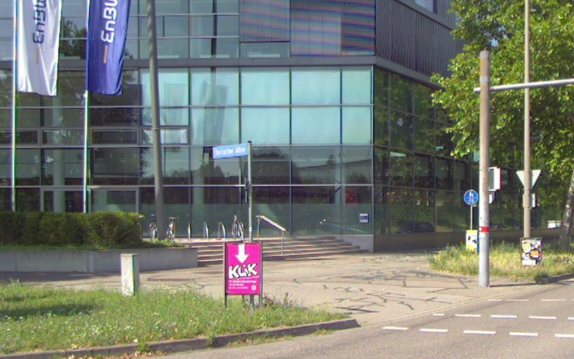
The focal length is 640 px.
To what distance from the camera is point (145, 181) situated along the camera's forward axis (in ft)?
109

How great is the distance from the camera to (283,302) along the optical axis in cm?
1132

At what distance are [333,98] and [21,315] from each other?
24652 mm

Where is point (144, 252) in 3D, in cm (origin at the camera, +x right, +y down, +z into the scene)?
(-476, 238, 2148)

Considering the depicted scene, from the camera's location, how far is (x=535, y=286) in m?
16.5

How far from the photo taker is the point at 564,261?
69.5 ft

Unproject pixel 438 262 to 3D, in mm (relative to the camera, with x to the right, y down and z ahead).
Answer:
(5330, 2808, 22221)

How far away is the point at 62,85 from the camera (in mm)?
37131

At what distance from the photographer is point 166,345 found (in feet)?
29.1

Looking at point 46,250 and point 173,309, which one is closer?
point 173,309

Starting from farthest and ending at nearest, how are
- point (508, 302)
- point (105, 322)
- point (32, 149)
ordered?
point (32, 149) → point (508, 302) → point (105, 322)

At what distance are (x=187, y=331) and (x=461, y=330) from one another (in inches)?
167

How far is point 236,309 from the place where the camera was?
10.0 m

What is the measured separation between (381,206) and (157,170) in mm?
27345

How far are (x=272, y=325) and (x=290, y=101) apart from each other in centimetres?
2384

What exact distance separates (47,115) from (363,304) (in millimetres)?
31929

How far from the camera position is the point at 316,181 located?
108ft

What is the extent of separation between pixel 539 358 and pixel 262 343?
379cm

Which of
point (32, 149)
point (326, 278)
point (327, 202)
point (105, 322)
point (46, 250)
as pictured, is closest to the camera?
point (105, 322)

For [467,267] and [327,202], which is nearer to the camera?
[467,267]

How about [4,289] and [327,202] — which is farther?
[327,202]

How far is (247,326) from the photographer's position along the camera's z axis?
9789 millimetres

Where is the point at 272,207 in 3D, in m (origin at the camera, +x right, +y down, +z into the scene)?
(-0.76, 1.40, 33.11)
